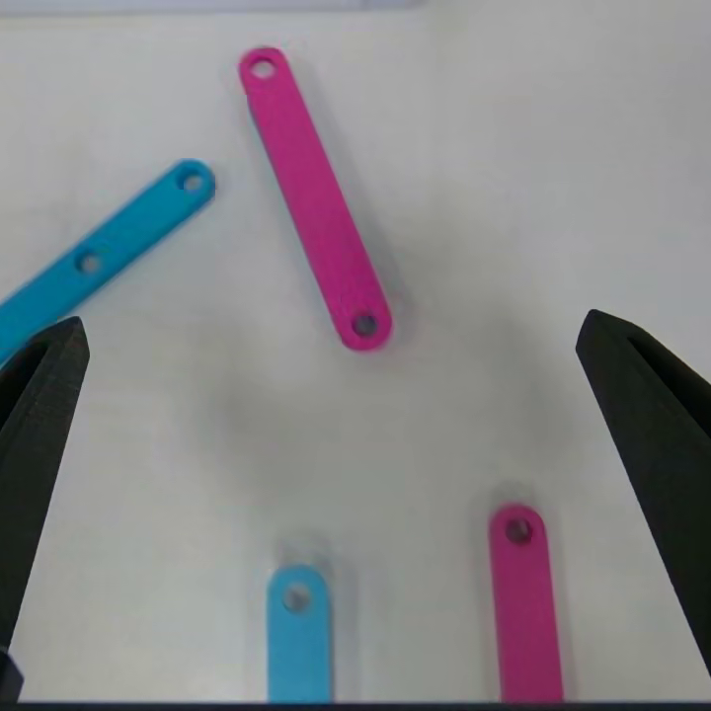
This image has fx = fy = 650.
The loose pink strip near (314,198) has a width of 2.1 cm.
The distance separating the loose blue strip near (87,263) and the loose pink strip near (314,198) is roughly 9.1 cm.
